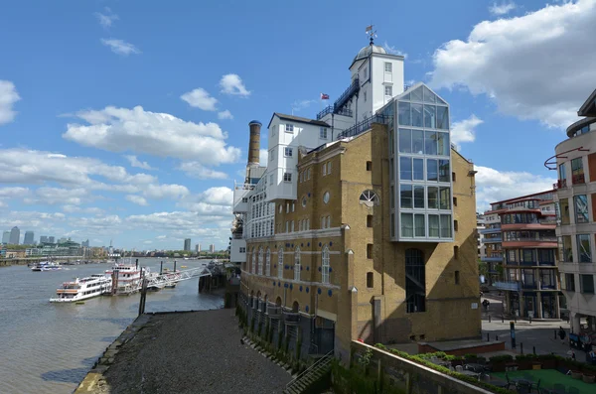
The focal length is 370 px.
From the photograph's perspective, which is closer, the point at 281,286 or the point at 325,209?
the point at 325,209

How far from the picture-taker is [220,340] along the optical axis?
40.6 meters

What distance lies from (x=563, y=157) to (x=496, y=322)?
18.5 meters

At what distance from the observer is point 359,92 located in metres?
38.5

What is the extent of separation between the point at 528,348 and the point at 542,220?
81.7 ft

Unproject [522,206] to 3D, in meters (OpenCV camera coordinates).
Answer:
(32.45, 1.43, 53.06)

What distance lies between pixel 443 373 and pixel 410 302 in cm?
1170

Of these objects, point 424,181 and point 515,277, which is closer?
point 424,181

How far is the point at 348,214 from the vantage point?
26.5 metres

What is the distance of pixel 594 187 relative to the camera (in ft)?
90.6

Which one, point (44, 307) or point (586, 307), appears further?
point (44, 307)

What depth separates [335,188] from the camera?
27797 mm

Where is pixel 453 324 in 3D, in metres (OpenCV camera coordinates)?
(12.27, 10.04, 29.05)

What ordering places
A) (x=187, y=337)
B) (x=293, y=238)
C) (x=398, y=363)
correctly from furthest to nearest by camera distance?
(x=187, y=337)
(x=293, y=238)
(x=398, y=363)

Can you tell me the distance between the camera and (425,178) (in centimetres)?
2758

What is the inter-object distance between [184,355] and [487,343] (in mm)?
26823

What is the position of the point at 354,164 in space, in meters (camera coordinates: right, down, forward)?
(4.20, -2.45, 27.52)

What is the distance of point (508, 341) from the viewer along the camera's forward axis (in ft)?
96.7

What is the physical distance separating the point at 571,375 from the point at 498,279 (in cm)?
4873

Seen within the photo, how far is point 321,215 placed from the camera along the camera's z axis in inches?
1173

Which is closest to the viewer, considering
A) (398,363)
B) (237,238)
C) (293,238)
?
(398,363)

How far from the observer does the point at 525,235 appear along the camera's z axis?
45.2 meters

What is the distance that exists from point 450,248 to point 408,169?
7.87m
